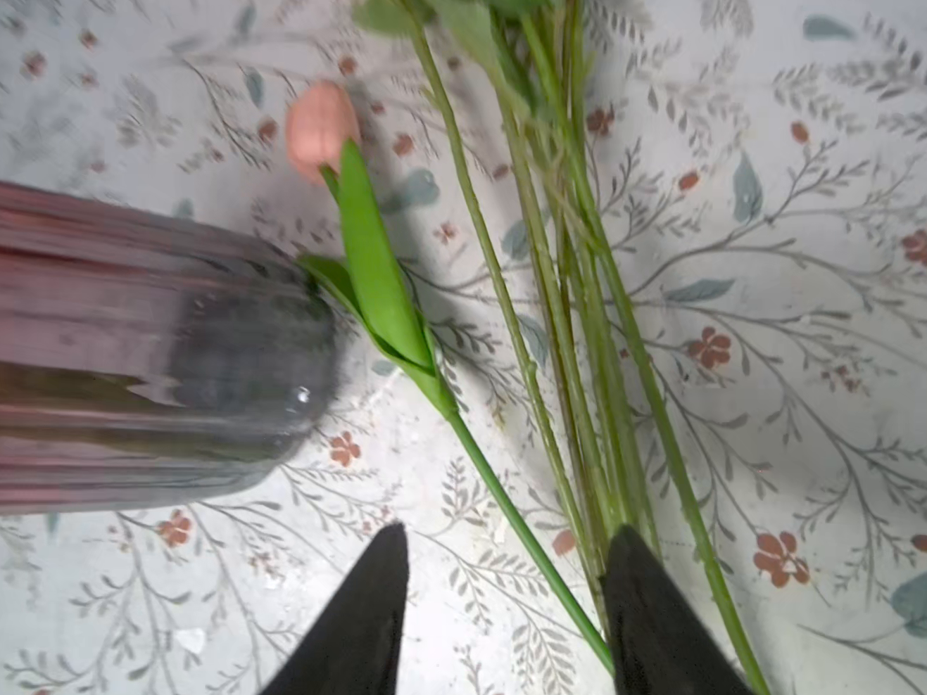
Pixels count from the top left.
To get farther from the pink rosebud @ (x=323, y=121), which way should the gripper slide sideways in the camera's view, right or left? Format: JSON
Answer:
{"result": "right"}
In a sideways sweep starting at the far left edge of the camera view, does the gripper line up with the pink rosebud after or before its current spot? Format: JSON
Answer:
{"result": "before"}
